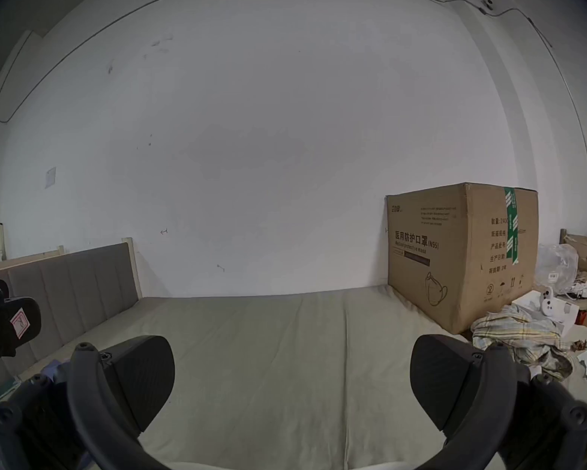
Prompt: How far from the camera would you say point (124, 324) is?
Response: 71.0 centimeters

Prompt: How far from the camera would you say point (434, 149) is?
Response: 105.7 centimeters

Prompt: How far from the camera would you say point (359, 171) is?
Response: 107.6 centimeters

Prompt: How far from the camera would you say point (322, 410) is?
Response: 35.1 centimeters

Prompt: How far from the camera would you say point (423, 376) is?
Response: 6.6 centimeters

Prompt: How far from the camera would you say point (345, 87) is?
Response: 101.7 centimeters

